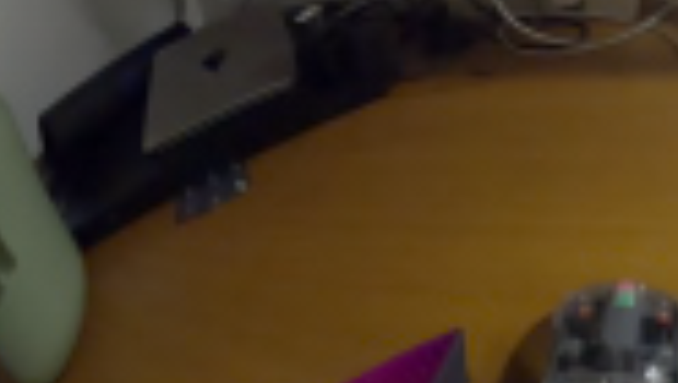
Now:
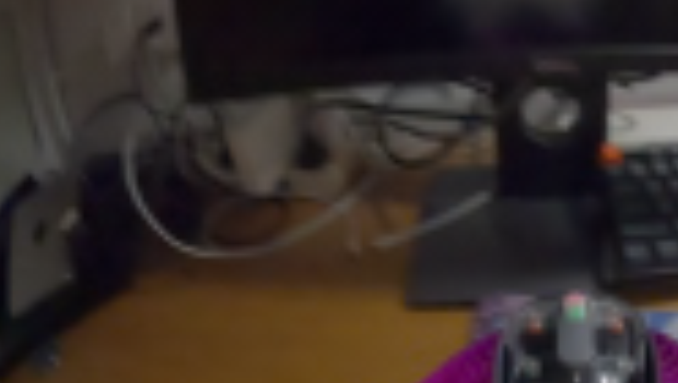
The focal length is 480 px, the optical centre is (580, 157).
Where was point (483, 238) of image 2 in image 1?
out of view
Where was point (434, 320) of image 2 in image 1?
out of view
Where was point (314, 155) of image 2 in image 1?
out of view
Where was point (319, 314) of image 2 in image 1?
out of view
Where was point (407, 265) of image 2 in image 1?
out of view
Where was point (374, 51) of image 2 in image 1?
out of view
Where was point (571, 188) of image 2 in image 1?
out of view
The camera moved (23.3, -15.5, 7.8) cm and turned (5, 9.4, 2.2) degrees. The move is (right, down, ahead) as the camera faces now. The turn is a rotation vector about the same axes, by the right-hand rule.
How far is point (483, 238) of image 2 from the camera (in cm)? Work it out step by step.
Same point in image 1: out of view, so can't triangulate
Depth ~ 41.5 cm
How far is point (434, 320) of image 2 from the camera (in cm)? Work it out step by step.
Same point in image 1: out of view, so can't triangulate
Depth ~ 34.7 cm
